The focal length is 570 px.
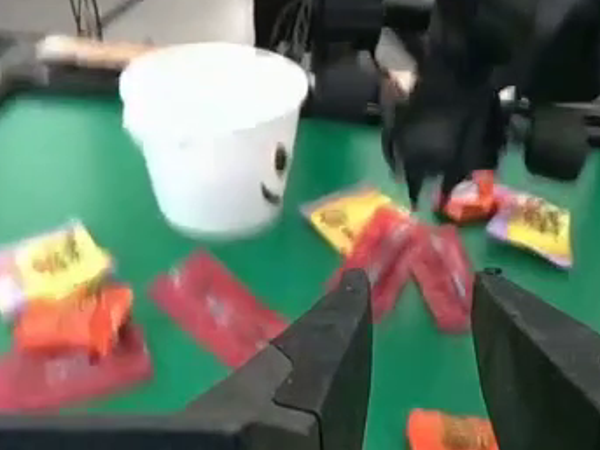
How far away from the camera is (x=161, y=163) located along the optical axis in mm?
435

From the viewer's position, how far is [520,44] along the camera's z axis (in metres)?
0.258

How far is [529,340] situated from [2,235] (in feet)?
1.591

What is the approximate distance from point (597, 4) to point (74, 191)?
0.450 meters

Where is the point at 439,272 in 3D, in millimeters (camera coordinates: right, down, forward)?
(114, 38, 450)

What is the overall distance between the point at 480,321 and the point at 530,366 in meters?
0.023

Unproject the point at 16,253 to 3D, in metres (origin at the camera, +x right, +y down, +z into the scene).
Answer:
(-0.210, 0.020, 0.454)

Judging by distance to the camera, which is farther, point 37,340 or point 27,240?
point 27,240

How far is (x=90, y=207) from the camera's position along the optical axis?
20.20 inches

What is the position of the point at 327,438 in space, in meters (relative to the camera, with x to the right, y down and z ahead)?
(0.003, 0.023, 0.064)

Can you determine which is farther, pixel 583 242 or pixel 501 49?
pixel 583 242

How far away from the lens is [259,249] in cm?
47.3

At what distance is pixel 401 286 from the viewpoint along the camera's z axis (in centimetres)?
44.1

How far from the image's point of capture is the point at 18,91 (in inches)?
26.72

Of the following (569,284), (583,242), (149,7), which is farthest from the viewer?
(149,7)

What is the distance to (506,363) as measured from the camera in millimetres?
83

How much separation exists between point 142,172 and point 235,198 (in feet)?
0.467

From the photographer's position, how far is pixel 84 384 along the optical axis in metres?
0.366

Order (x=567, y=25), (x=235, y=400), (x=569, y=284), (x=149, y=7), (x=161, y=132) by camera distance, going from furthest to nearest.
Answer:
1. (x=149, y=7)
2. (x=569, y=284)
3. (x=161, y=132)
4. (x=567, y=25)
5. (x=235, y=400)

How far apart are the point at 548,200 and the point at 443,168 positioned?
265 mm

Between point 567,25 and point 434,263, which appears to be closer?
point 567,25

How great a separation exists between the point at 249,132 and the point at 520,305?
0.350 m

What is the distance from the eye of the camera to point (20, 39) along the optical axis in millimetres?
3019
